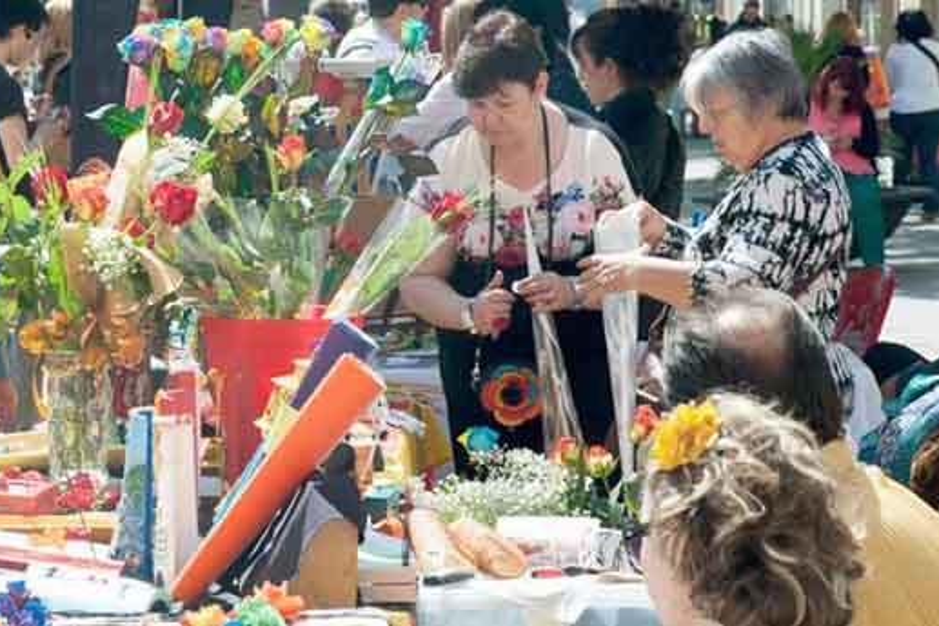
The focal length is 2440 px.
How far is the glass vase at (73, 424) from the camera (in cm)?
442.2
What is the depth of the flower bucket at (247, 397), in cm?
419.5
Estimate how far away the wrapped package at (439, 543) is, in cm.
414.1
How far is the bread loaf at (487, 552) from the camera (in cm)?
418.4
